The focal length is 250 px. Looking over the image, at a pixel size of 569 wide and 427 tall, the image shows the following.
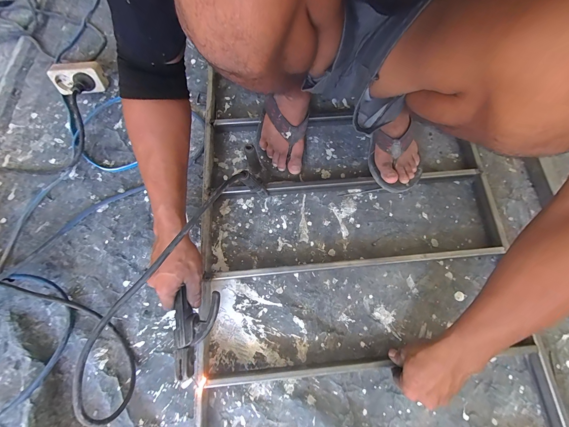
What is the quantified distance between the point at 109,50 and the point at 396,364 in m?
1.006

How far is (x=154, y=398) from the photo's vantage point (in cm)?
44.0

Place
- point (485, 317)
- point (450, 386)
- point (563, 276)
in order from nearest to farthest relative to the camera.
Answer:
1. point (563, 276)
2. point (485, 317)
3. point (450, 386)

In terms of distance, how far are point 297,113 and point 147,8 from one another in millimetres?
330

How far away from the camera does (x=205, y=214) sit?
50.4 centimetres

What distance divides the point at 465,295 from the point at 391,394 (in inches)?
9.61

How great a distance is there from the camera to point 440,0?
24.4 centimetres

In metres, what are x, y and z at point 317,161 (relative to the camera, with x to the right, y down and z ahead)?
(0.080, -0.125, 0.592)

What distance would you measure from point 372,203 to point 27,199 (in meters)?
0.762

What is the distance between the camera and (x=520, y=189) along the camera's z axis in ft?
1.912

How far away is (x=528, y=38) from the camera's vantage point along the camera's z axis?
0.498ft

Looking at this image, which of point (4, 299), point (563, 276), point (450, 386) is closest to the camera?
point (563, 276)

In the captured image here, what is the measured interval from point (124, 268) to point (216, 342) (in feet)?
0.790

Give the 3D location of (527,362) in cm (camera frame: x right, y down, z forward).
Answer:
(45.8, 28.0, 46.3)

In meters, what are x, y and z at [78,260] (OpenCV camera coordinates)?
(-0.420, 0.096, 0.504)

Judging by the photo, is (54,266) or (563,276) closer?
(563,276)

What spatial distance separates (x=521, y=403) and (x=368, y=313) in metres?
0.315

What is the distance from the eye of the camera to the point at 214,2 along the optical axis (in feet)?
0.501

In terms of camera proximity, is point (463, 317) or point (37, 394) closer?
point (463, 317)

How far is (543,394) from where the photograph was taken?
0.448 metres

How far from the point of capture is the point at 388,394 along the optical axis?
0.453 metres

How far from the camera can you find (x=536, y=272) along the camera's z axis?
0.258 m
